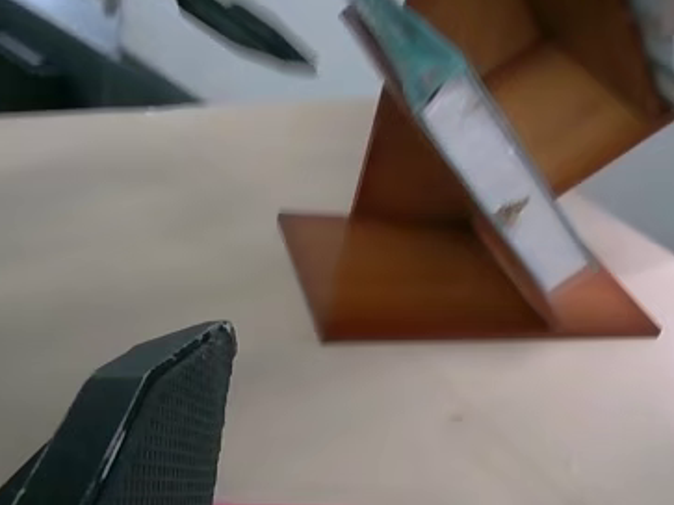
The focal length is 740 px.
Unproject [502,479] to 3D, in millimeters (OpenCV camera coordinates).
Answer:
(92, 127, 399)

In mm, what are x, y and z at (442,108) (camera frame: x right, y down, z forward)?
(57, -77, 392)

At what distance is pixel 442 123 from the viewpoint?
15.59 inches

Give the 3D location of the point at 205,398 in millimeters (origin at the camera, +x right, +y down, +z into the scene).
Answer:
(-16, 18, 93)

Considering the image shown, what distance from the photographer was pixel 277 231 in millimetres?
579

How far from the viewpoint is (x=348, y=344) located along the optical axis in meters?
0.48

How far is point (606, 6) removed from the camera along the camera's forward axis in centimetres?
43.3

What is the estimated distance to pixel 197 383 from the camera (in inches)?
3.63

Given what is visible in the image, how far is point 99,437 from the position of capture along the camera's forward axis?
0.07m

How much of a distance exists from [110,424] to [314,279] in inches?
17.86

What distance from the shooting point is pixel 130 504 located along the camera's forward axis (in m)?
0.07

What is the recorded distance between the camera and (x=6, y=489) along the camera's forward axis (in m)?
0.07

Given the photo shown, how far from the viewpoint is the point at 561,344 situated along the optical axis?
0.53 m
